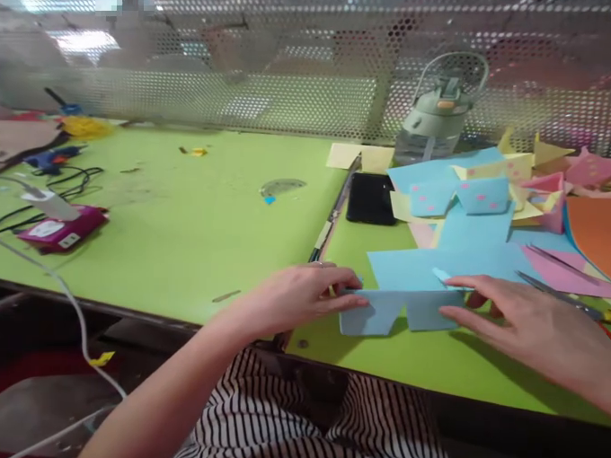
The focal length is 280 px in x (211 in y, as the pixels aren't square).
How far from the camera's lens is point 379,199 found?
47.8 cm

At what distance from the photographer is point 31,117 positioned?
0.800m

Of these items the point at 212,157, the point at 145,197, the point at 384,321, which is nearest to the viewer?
the point at 384,321

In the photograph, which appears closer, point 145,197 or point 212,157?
point 145,197

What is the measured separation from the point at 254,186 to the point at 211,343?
1.239 ft

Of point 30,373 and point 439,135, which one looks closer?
point 439,135

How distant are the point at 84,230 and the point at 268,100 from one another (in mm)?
690

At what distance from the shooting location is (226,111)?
31.69 inches

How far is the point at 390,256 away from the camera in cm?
38.4

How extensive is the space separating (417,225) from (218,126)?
1.961 feet

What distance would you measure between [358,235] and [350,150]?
0.249m

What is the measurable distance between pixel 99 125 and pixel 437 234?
862mm

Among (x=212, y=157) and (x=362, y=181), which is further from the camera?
(x=212, y=157)

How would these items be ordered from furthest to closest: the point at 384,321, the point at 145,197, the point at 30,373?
the point at 30,373 → the point at 145,197 → the point at 384,321

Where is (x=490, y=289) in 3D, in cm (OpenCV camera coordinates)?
(16.1, 7.0, 24.3)

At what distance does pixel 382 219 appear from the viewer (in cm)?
44.3

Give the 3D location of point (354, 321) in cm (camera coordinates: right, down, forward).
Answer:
(5.1, 12.8, 28.8)

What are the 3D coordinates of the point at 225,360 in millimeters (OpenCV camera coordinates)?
(-63, 137, 216)

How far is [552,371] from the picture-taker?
7.80 inches

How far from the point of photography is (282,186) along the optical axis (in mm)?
518

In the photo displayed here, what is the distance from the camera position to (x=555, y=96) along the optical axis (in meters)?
0.778

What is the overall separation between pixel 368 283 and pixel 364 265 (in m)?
0.033

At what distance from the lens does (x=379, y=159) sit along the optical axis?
1.779ft
